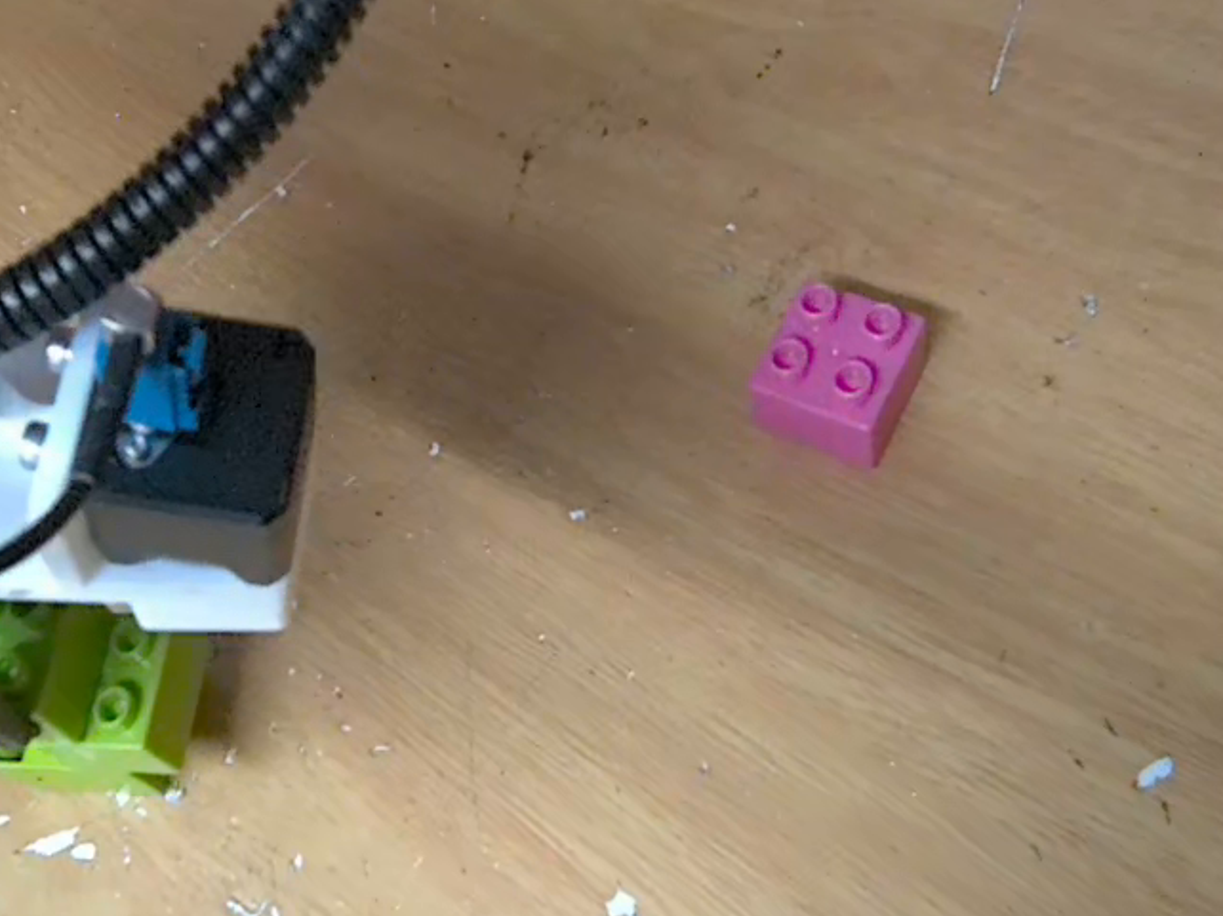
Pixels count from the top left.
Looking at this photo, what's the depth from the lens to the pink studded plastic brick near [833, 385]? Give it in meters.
0.297 meters

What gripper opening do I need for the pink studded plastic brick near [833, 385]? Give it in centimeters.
3.2 centimeters

